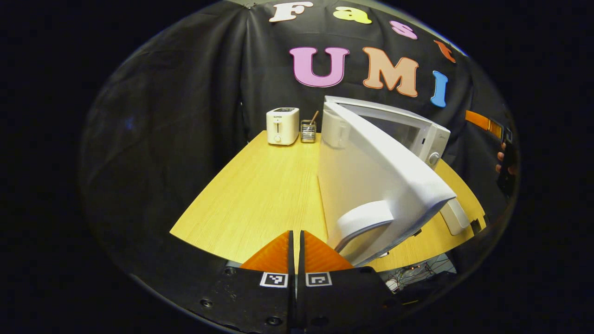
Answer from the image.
<question>Camera-to-toaster at (281, 126) range?</question>
<answer>about 22.4 inches</answer>
<question>Of the spot at (302, 159) and the table at (260, 186), which one is farther from the camera?</question>
<answer>the spot at (302, 159)</answer>
<question>Determine whether the spot at (326, 136) is located at a distance greater than 8.3 inches from the camera. True or false?</question>
<answer>true</answer>
<question>Find the distance between the spot at (210, 228) and the camera.</question>
<answer>about 10.5 inches</answer>
<question>Range to the spot at (362, 164)?</question>
<answer>about 6.0 inches</answer>
<question>How far is the spot at (406, 105) from where the picture was taken?</question>
<answer>about 23.2 inches</answer>
<question>Along the viewing direction, how far away is the spot at (221, 256)?</question>
<answer>about 8.3 inches</answer>
<question>Could you estimate how far the spot at (350, 66) is from the camera?</question>
<answer>about 21.6 inches</answer>
